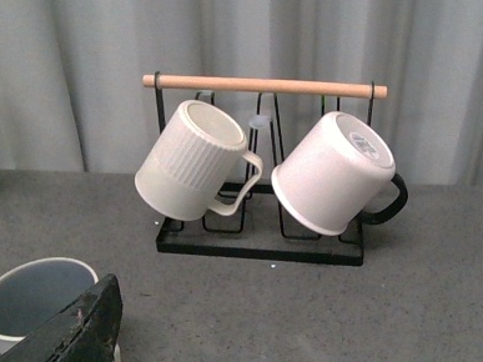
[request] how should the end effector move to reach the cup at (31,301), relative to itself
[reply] Left by 19.9 cm, down by 20.8 cm and forward by 20.8 cm.
